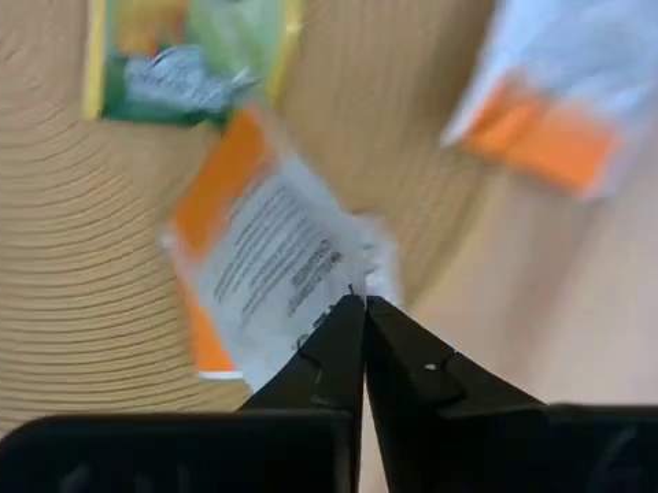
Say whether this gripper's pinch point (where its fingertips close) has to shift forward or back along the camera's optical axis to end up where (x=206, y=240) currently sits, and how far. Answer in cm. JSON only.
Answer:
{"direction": "forward", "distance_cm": 4.1}

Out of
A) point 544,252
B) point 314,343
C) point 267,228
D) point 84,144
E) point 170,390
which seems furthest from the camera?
point 170,390

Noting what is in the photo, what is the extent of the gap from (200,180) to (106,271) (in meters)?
0.06

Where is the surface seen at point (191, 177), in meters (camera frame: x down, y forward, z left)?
(-0.025, 0.161, 0.050)

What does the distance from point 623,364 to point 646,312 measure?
28mm

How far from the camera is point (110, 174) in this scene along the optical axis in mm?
160

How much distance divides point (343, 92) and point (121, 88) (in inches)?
2.94

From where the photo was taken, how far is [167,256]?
0.17 metres

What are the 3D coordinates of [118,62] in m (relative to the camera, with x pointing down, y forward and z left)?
(-0.060, 0.143, 0.069)

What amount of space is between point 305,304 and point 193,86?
0.278 feet

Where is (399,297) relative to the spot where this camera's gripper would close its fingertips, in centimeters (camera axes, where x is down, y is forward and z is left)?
(0.3, 7.5, -1.9)

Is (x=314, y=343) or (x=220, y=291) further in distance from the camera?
(x=220, y=291)

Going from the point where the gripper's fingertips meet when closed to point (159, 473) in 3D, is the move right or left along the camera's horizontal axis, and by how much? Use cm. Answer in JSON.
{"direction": "left", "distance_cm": 2.4}

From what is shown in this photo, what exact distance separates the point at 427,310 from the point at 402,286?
0.64 inches

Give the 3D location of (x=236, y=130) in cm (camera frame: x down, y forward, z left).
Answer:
(-3.9, 14.9, 3.1)

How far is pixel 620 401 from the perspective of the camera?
206mm

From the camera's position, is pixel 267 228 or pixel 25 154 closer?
pixel 267 228

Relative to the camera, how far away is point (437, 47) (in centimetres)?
14.9

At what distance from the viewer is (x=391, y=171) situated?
0.17 meters

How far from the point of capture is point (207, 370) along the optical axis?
0.19 metres

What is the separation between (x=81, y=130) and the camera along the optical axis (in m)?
0.15

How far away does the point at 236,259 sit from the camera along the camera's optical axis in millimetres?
137

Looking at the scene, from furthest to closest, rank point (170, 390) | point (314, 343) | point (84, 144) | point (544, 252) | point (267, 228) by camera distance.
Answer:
1. point (170, 390)
2. point (544, 252)
3. point (84, 144)
4. point (267, 228)
5. point (314, 343)

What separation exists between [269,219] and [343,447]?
0.10m

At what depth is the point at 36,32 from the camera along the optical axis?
14.2 centimetres

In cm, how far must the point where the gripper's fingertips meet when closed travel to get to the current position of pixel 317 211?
3.3

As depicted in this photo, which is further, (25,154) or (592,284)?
(592,284)
